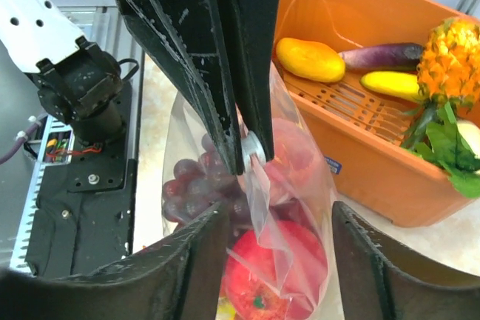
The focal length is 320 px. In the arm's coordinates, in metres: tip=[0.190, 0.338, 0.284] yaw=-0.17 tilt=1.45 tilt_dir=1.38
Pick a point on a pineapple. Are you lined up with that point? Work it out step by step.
Pineapple: at (464, 63)
Spot straight below the gripper: (254, 309)
Gap right in the image ≈ 0.219 m
Gap up in the image ≈ 0.232 m
Image right, in the arm's axes = (cos(yaw), sin(yaw)) = (cos(-0.17), sin(-0.17)) = (0.986, -0.169)
Image up, in the arm's axes = (-sin(yaw), cos(yaw)) = (0.169, 0.986)
Move = gap right × image right + gap up × image up = 0.219 × (0.986, -0.169) + 0.232 × (0.169, 0.986) = (0.255, 0.192) m
Goal = tip + move = (0.190, 0.338) + (0.255, 0.192) = (0.445, 0.530) m
Length of the move = √(0.255² + 0.192²) = 0.319 m
Lined up (within 0.02 m)? 0.319 ≥ 0.02, so no
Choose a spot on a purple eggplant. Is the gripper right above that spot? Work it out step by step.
Purple eggplant: at (396, 57)
Spot straight below the gripper: (254, 309)
Gap right in the image ≈ 0.191 m
Gap up in the image ≈ 0.336 m
Image right, in the arm's axes = (cos(yaw), sin(yaw)) = (cos(-0.17), sin(-0.17)) = (0.986, -0.169)
Image up, in the arm's axes = (-sin(yaw), cos(yaw)) = (0.169, 0.986)
Move = gap right × image right + gap up × image up = 0.191 × (0.986, -0.169) + 0.336 × (0.169, 0.986) = (0.245, 0.299) m
Goal = tip + move = (0.190, 0.338) + (0.245, 0.299) = (0.435, 0.637) m
Length of the move = √(0.245² + 0.299²) = 0.387 m
Lined up (within 0.02 m)? 0.387 ≥ 0.02, so no
